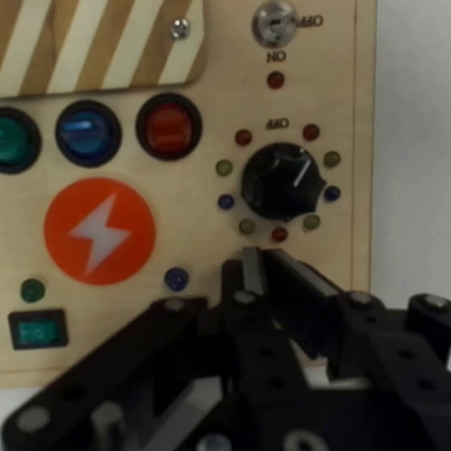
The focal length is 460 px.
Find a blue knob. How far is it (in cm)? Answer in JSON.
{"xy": [86, 133], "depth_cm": 15.4}
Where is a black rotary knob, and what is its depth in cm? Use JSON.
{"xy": [280, 184], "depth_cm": 14.6}
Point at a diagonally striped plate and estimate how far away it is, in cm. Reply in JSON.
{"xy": [76, 42], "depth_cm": 14.9}
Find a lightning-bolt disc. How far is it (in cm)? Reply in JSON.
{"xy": [99, 231], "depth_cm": 16.6}
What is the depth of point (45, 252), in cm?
17.0
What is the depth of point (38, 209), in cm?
16.6
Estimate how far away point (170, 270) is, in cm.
16.7
